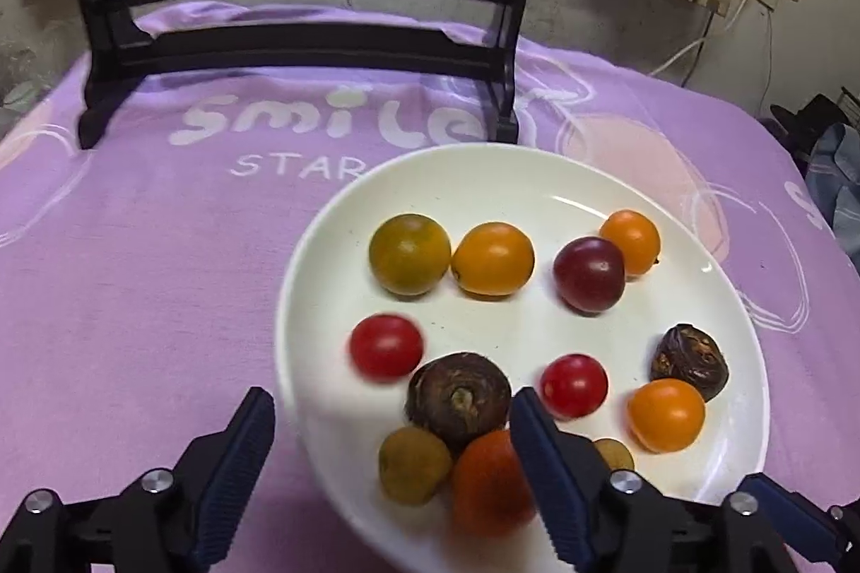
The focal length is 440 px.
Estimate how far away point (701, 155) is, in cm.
32.3
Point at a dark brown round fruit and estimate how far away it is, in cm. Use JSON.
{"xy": [587, 266], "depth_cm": 19.7}
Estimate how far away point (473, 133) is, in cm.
30.6
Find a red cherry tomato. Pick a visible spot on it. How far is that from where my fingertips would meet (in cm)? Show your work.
Where the fingertips would meet: pixel (389, 400), depth ≈ 13.1 cm
Red cherry tomato: pixel (387, 346), depth ≈ 16.9 cm
Forward = object depth − fingertip depth = 16.9 − 13.1 = 3.8 cm
Right of the fingertips ≈ -0.1 cm
Down from the fingertips ≈ -1.1 cm
Total distance = √(forward² + right² + down²) = √(3.8² + (-0.1)² + (-1.1)²) = 4.0 cm
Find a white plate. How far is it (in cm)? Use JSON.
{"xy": [556, 199], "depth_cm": 25.6}
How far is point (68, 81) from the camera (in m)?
0.332
